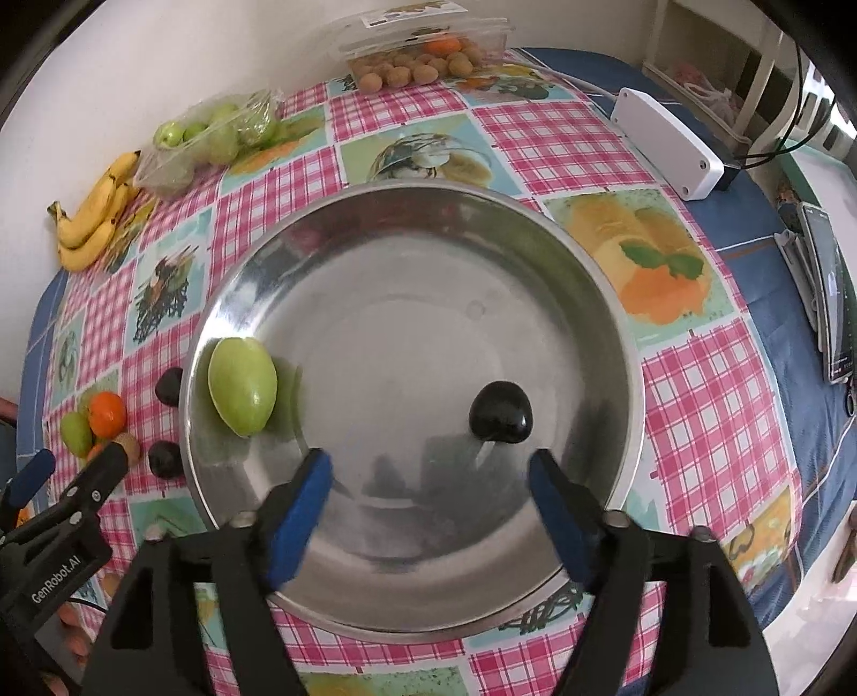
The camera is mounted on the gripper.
[request] So how far away from us is the steel plate in this picture? No need to be exact. Tell me briefly.
[reply] The depth is 0.14 m.
[request] So how far away from us is the green oval fruit in this picture? No need to be exact. Tell me briefly.
[reply] The depth is 0.14 m.
[request] So how far away from us is the dark cherry in this picture? No need to be exact. Tell me briefly.
[reply] The depth is 0.14 m.
[request] the dark cherry how wide
No need to be exact. Tell me briefly.
[reply] It measures about 0.03 m.
